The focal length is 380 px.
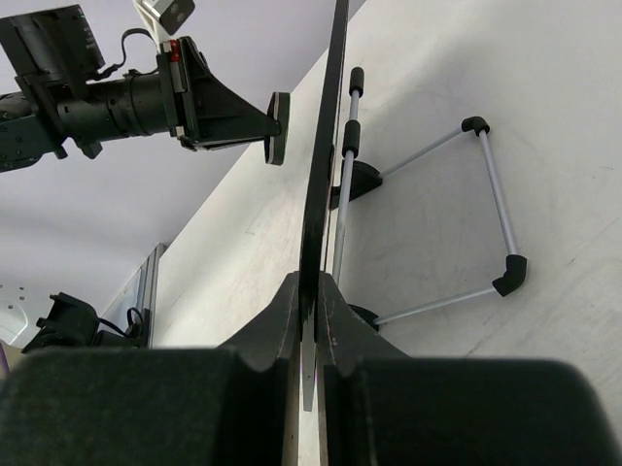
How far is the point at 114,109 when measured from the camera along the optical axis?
14.03 inches

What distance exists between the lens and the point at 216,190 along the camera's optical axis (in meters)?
0.74

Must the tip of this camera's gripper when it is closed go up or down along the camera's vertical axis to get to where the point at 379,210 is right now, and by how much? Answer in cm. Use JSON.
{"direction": "up", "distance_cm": 4.3}

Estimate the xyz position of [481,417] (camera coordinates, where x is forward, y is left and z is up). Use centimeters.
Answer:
(3.0, -1.3, -1.4)

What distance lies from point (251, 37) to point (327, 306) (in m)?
0.70

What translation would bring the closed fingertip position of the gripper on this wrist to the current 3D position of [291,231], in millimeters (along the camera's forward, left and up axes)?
(297, 23, 25)

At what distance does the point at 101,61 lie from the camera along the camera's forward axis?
0.35m

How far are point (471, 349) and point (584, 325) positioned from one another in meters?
0.06

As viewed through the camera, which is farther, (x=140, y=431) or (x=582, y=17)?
(x=582, y=17)

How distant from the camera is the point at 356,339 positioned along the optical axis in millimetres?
83

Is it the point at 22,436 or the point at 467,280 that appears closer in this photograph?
the point at 22,436

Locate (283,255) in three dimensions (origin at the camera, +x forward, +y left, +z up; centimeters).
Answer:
(43.3, 3.3, -2.0)

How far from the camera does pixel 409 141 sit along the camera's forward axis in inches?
14.38

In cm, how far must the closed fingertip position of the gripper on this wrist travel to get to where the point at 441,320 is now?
13.4

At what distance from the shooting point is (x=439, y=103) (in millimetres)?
359

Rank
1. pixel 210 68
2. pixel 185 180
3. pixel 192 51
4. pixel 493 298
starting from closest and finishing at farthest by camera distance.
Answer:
pixel 493 298, pixel 192 51, pixel 210 68, pixel 185 180

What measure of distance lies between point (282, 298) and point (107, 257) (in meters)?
0.84

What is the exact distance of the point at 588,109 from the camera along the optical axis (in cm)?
24.5

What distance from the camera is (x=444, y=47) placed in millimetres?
403

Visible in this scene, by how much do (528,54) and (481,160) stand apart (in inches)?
4.15

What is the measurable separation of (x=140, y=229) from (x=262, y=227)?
0.43 metres

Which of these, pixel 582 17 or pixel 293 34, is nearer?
pixel 582 17

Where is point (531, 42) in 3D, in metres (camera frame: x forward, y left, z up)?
(0.313, -0.183, 0.164)

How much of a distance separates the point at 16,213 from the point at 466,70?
0.81 metres

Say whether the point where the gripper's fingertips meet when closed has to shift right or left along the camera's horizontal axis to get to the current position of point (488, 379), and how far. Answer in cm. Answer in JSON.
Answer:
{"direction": "right", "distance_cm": 1.6}

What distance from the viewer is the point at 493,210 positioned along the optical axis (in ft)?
0.85

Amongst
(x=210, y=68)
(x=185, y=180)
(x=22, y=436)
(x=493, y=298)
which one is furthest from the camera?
(x=185, y=180)
